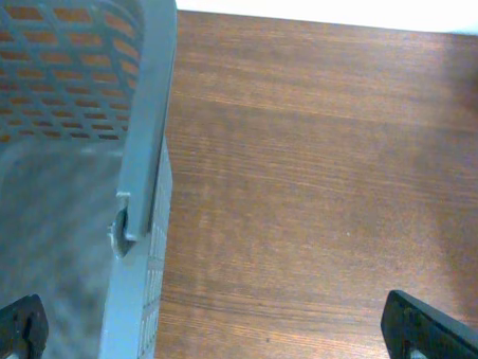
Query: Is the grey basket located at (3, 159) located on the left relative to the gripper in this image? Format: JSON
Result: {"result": true}
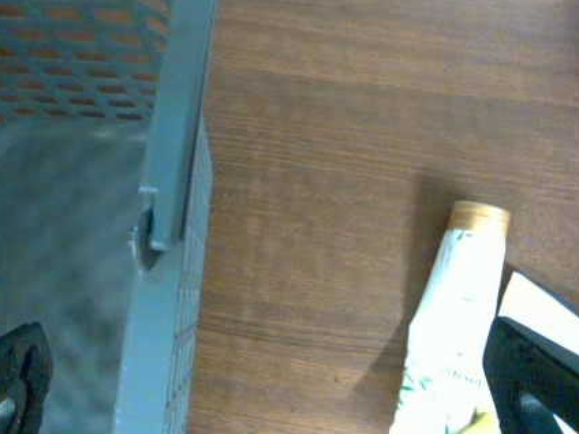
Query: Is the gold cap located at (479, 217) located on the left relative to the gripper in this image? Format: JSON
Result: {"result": false}
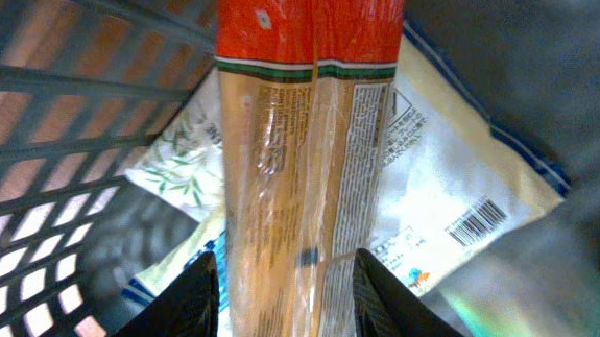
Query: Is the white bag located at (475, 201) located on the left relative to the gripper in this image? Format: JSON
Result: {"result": false}
